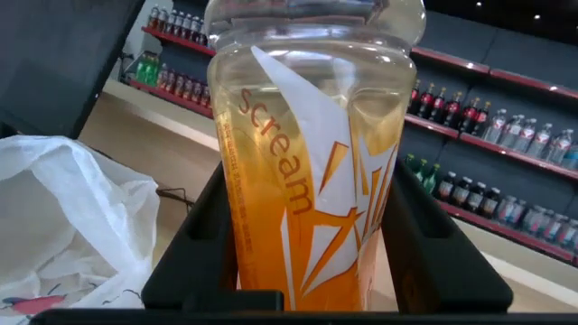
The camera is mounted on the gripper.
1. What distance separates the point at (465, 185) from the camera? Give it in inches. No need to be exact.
I'd estimate 64 in.
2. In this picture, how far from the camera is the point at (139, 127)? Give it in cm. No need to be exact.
Roughly 56 cm.
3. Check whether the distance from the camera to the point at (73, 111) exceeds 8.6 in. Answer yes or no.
yes
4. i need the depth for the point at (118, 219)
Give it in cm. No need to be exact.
That's 28 cm.
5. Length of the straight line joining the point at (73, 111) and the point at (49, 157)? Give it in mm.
roughly 140 mm
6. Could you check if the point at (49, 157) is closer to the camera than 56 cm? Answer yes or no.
yes
